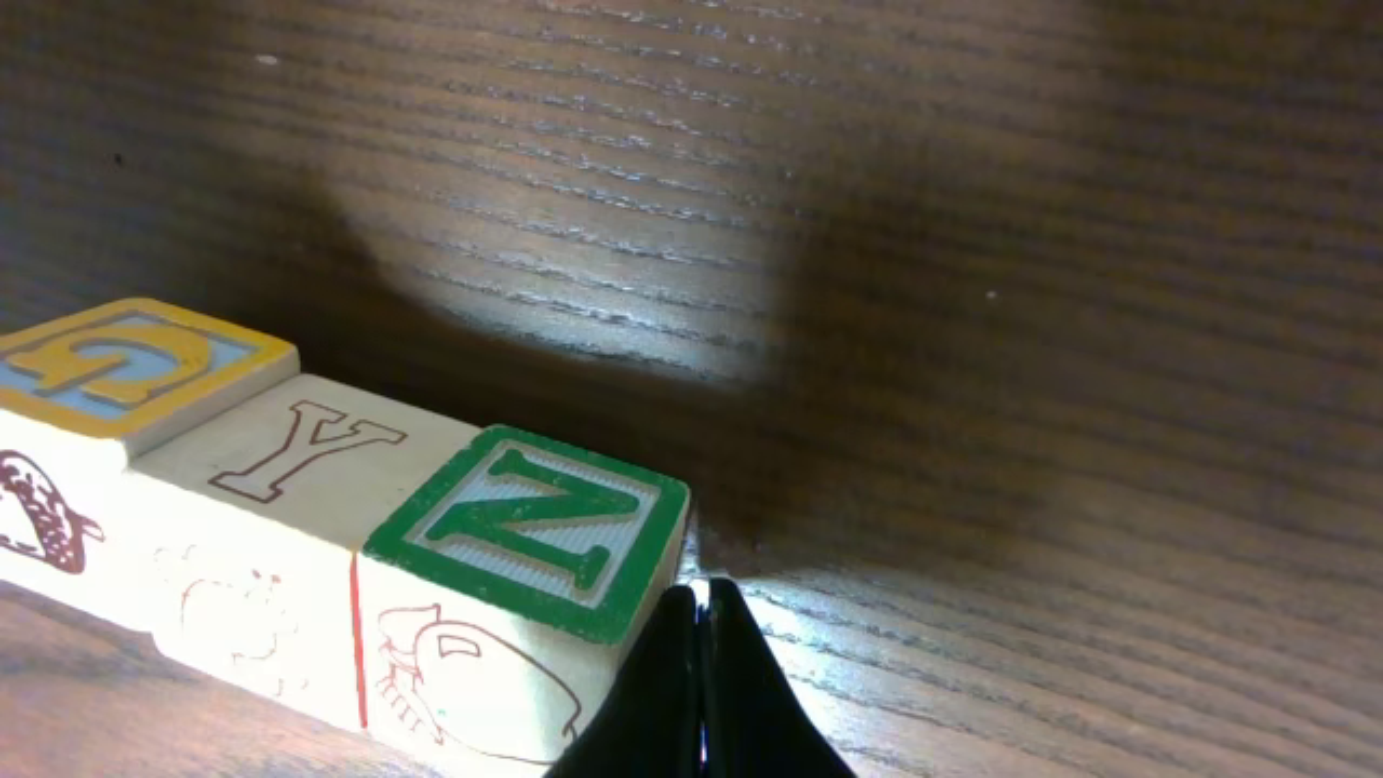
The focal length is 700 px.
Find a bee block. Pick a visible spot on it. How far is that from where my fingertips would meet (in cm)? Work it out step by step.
Where the fingertips would meet: pixel (683, 643), depth ≈ 9.5 cm
Bee block: pixel (521, 560), depth ≈ 8.0 cm
Ahead = object depth − fingertip depth = 8.0 − 9.5 = -1.5 cm
Right of the fingertips ≈ -1.8 cm
Down from the fingertips ≈ -1.5 cm
Distance = √(ahead² + right² + down²) = √((-1.5)² + (-1.8)² + (-1.5)²) = 2.8 cm
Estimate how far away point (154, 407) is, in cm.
8.7
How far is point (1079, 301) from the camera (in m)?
0.087
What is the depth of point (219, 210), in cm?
10.8
